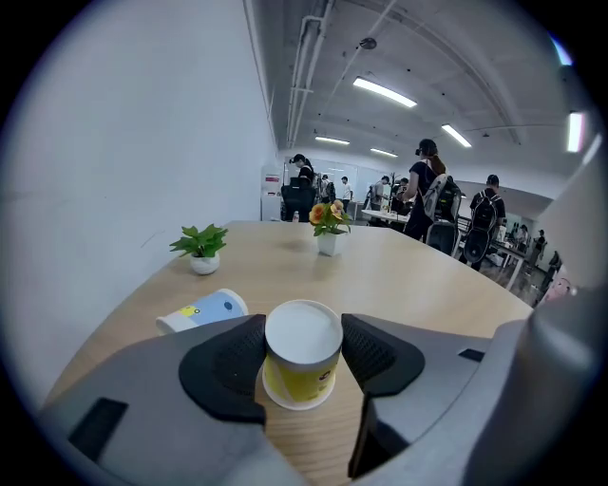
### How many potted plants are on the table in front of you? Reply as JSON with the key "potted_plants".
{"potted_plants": 2}

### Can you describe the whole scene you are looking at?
I'm looking across a light-coloured table with paper cups and small potted plants on it, and my gripper's fingers are on either side of a yellow cup. Beyond the table is a large room with white walls and bright ceiling lights. Several people are standing in the background, some of them wearing backpacks.

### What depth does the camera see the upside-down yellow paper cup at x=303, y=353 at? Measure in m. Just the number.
0.07

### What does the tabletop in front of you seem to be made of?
Light wood or wood-look laminate

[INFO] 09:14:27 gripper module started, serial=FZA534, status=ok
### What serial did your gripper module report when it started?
FZA534

